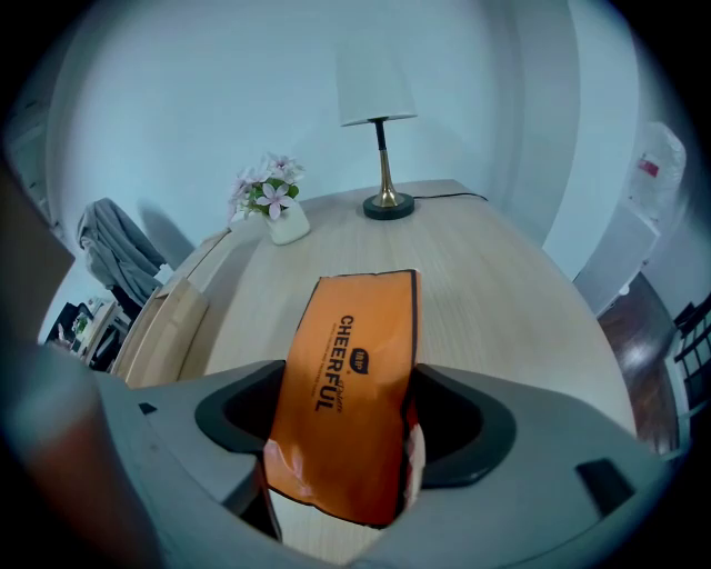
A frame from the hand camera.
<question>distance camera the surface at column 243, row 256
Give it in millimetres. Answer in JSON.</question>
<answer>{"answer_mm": 397}</answer>
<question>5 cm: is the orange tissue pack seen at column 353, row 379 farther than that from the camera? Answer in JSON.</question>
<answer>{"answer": true}</answer>
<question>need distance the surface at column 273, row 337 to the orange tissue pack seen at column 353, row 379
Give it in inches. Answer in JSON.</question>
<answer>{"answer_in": 6.6}</answer>
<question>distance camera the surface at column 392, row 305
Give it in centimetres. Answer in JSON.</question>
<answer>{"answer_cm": 10.6}</answer>
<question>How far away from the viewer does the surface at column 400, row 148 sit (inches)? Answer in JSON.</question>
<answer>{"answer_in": 18.9}</answer>
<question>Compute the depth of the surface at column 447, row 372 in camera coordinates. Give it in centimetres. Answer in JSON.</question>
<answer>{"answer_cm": 7.0}</answer>
